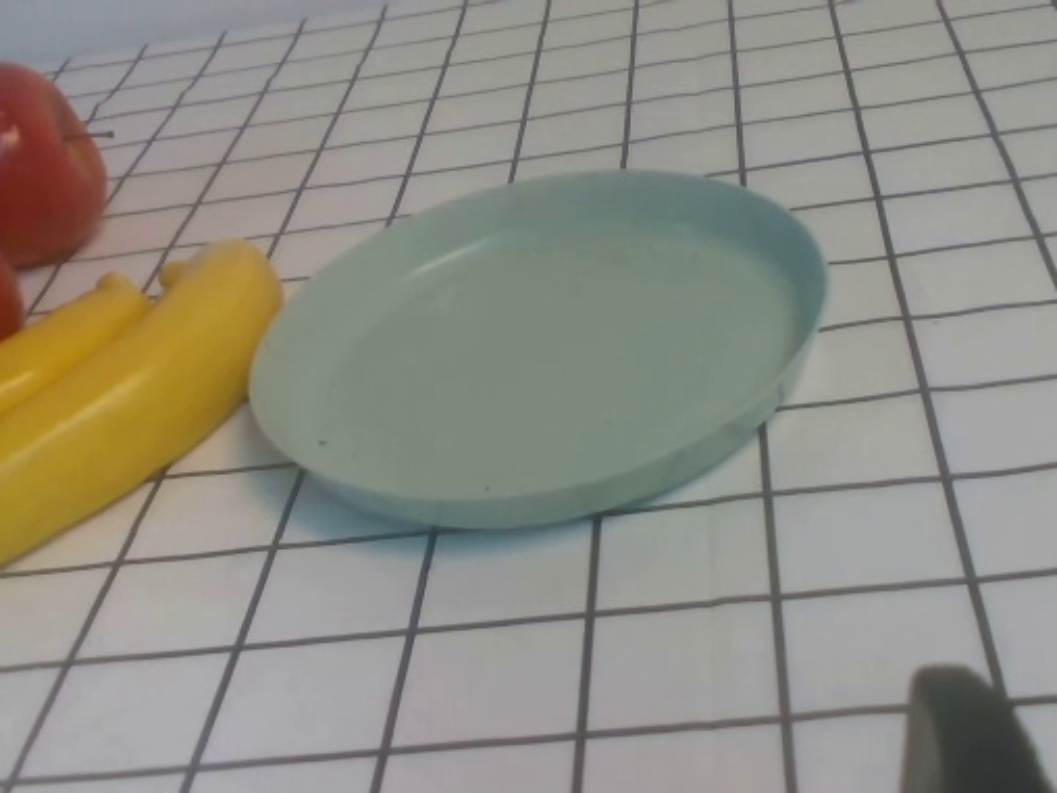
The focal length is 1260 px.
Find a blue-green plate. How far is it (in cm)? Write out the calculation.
Pixel: (542, 344)
Edges: (258, 417), (830, 285)
Size in the image = √((830 − 258)² + (417 − 285)²) = 587 px
Actual size ≈ 18.9 cm
Distance from the camera = focal length × actual size / size in the image = 1260 × 18.9 / 587 = 40.6 cm
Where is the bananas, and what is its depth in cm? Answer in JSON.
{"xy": [115, 398], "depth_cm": 40.1}
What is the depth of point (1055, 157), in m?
0.49
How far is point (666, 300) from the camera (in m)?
0.45
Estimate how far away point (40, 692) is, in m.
0.35
